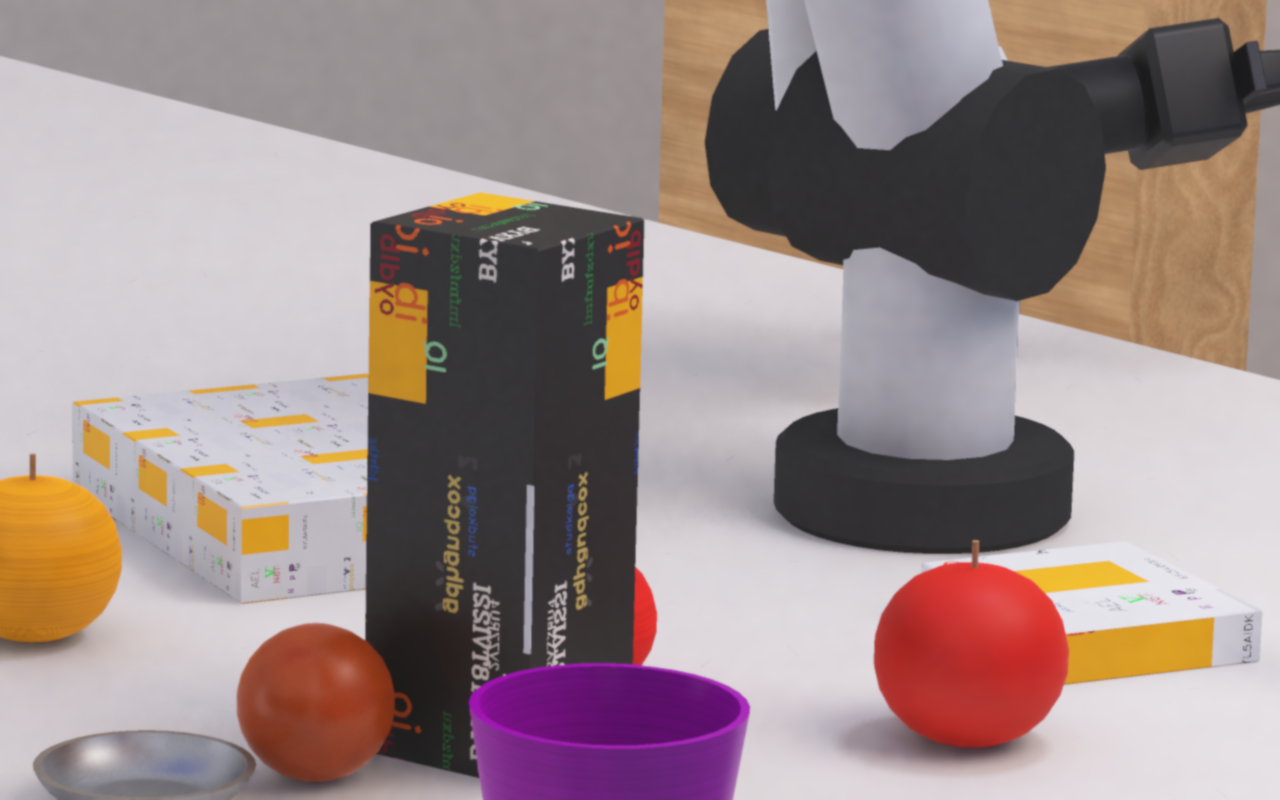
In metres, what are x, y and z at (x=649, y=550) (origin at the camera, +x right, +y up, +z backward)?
(0.004, -0.063, -2.103)

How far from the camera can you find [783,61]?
7.289 ft

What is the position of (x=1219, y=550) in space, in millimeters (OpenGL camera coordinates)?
(245, -64, -2125)

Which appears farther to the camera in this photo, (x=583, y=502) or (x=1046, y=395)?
(x=1046, y=395)

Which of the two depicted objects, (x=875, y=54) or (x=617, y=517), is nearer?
(x=617, y=517)

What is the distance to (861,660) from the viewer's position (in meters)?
1.957

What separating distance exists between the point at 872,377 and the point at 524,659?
382mm

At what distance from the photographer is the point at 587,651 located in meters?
1.813

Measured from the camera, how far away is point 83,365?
2392 millimetres

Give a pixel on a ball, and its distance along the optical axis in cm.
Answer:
(315, 702), 176.5 cm

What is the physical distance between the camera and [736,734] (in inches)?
62.29

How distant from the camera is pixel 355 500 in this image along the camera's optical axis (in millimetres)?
2023

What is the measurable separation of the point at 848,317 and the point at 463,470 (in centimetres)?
38.9

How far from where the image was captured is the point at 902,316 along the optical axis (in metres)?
2.110

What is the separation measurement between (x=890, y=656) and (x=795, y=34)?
429 millimetres

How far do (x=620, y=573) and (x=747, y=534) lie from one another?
0.312 m

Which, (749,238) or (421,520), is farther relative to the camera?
(749,238)

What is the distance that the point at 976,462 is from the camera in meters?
2.120
